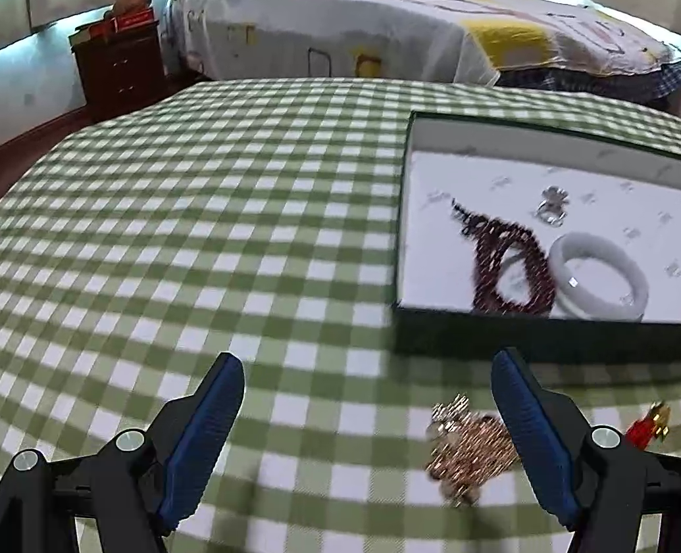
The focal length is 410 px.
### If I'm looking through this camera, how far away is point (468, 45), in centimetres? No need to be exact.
Point (468, 45) sits about 51 cm away.

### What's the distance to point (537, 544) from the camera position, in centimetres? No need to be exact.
It's 11 cm away.

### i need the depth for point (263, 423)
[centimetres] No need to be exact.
The camera is 16 cm from point (263, 423).

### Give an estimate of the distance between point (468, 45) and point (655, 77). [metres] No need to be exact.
I'd say 1.07 m.

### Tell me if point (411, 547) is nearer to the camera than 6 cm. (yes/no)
No.

